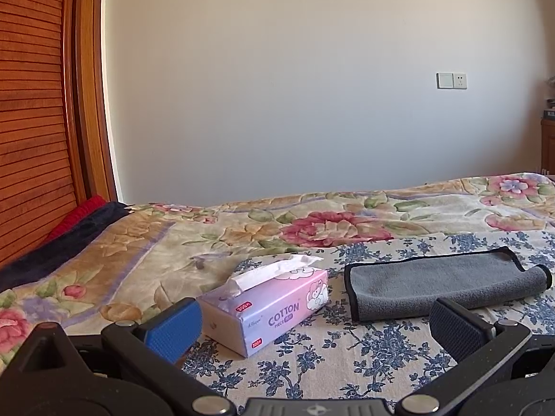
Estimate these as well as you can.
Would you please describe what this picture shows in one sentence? A gripper faces a bed with floral covers, on which a pink box of tissues and a folded grey cloth with black edging are lying, with a plain pale wall behind.
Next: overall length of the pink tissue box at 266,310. My estimate is 153 mm.
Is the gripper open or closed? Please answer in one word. Open
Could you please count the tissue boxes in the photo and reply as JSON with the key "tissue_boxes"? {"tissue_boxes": 1}
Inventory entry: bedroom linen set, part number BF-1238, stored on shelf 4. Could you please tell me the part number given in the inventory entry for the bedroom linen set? The part number is BF-1238.
